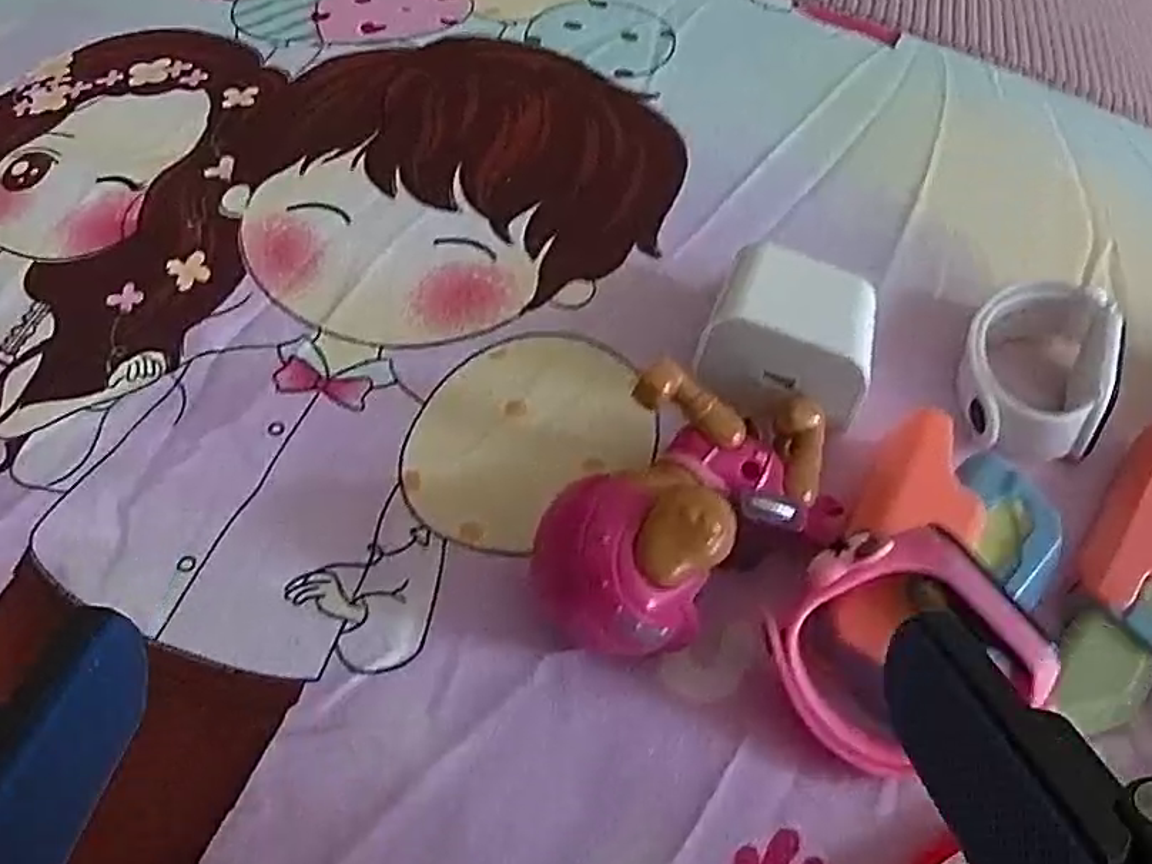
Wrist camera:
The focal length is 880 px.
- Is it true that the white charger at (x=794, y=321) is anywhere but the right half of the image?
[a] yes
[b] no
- [b] no
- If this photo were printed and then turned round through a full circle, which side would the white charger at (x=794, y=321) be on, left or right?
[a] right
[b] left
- [a] right
